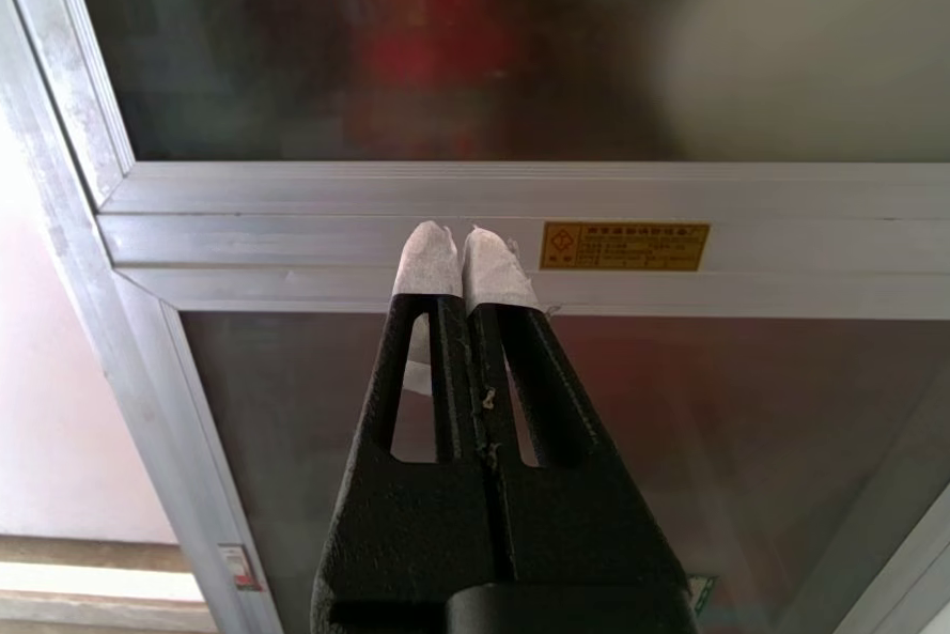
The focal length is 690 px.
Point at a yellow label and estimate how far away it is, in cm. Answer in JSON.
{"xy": [624, 247], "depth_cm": 38.6}
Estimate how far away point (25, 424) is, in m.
0.903
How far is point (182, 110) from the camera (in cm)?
36.9
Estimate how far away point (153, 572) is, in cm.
106.7
